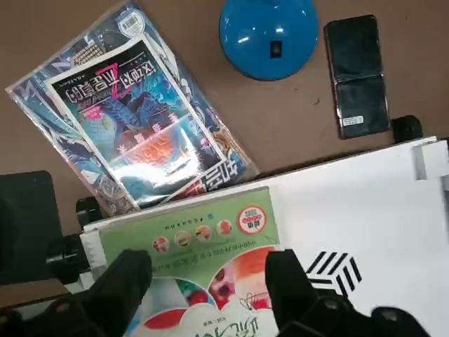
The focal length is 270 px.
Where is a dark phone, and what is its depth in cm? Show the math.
Location: (354, 57)
Edges: (349, 18), (366, 134)
Size in pixels = sqrt((366 - 349)**2 + (134 - 18)**2) = 117 px
True size ~ 16.7 cm
Distance = focal length * true size / size in pixels = 270 * 16.7 / 117 = 38.5 cm
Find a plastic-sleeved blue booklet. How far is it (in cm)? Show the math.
Location: (123, 189)
Edges: (75, 171), (195, 83)
Size in pixels = sqrt((195 - 75)**2 + (171 - 83)**2) = 149 px
True size ~ 21.2 cm
Distance = focal length * true size / size in pixels = 270 * 21.2 / 149 = 38.4 cm
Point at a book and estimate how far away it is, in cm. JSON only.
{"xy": [208, 248], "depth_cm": 27.9}
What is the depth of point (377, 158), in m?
0.29
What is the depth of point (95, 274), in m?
0.28
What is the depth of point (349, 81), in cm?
39.1
